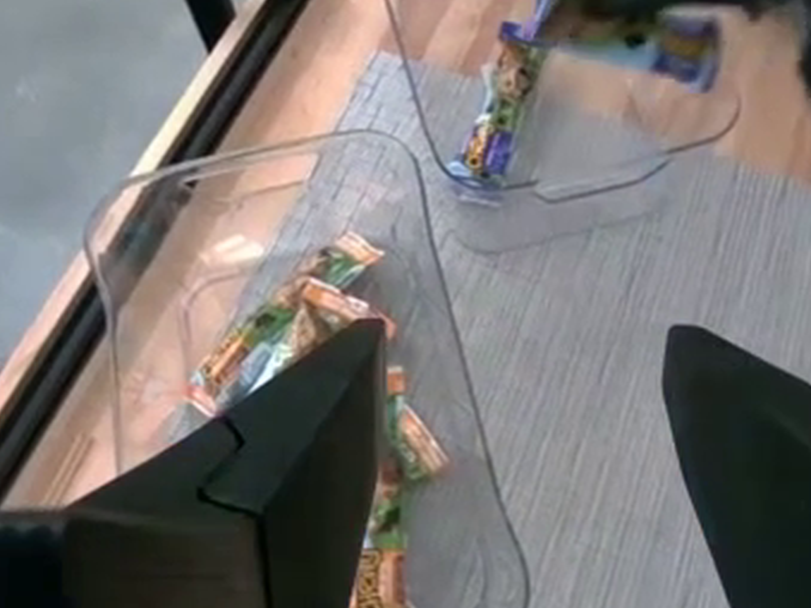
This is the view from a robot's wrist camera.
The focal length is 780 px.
Question: What's the straight-line gap from fingertip to the purple bar @ <501, 108>? Measure in cm. Answer in JSON.
Answer: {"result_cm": 42.3}

